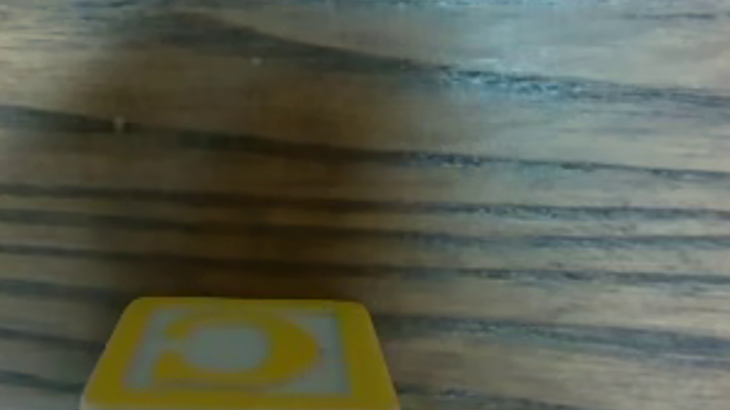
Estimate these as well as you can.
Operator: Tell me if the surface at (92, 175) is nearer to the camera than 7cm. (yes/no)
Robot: no
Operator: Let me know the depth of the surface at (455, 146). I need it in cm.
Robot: 10.2cm
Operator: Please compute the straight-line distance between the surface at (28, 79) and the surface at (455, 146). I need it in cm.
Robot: 5.5cm
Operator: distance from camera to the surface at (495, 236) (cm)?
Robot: 10.4cm
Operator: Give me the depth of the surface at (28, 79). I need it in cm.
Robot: 9.8cm
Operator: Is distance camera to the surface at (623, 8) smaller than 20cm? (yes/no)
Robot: yes
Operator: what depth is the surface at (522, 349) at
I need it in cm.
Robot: 10.7cm
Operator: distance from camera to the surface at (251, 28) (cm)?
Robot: 9.9cm
